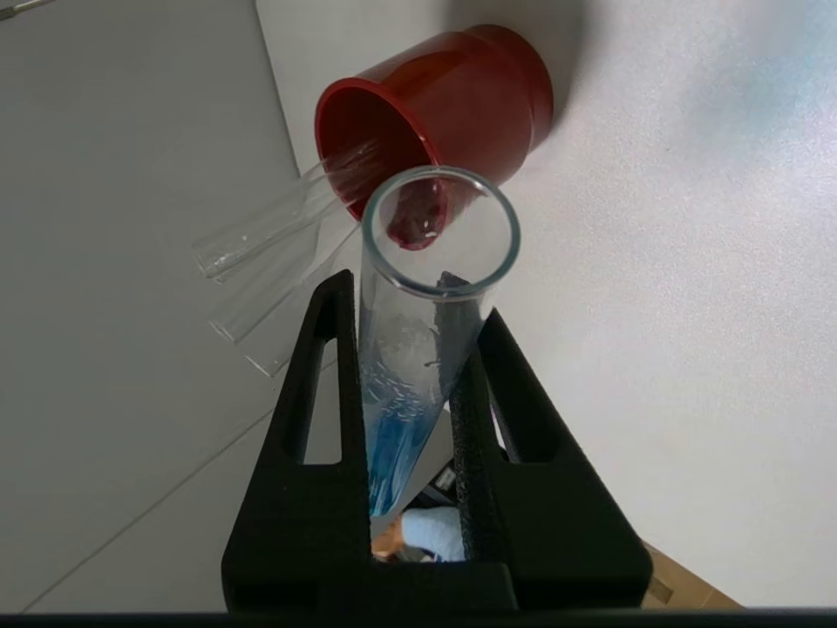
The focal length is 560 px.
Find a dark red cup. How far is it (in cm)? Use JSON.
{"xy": [449, 105], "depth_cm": 22.5}
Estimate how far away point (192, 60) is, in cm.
38.9
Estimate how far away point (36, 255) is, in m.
0.38
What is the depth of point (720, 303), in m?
0.27
